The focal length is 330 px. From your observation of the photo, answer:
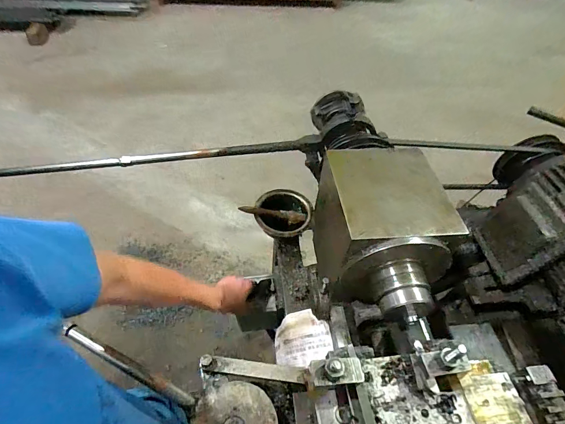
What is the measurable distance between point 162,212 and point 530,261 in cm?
173.3

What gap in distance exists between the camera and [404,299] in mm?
405

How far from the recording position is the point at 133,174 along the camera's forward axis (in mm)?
2031

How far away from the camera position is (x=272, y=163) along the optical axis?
6.659 feet

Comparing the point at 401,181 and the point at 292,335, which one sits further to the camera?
the point at 292,335

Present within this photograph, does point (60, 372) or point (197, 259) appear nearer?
point (60, 372)

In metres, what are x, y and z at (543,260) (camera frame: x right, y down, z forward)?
(0.398, 0.074, 0.498)

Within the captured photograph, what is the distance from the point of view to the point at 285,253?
2.487 ft

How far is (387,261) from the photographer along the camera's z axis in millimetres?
431

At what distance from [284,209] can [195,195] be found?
1224 mm

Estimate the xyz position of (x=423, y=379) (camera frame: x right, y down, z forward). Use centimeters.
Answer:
(16.1, 19.2, 37.5)

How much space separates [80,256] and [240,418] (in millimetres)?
256

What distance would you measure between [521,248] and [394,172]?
25.1 centimetres

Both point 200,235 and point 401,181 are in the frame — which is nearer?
point 401,181

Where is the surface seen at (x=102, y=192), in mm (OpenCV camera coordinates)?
(-1105, -119, 2013)

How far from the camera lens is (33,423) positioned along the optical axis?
0.689 feet

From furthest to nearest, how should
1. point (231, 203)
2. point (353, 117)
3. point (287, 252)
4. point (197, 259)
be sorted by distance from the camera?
point (231, 203) > point (197, 259) > point (287, 252) > point (353, 117)

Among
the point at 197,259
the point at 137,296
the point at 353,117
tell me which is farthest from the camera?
the point at 197,259

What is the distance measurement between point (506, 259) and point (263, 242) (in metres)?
1.224

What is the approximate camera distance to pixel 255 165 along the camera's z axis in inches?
80.95

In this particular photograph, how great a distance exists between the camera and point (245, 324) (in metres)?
0.800

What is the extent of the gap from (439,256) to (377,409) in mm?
206

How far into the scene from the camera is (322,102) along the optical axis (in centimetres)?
68.3
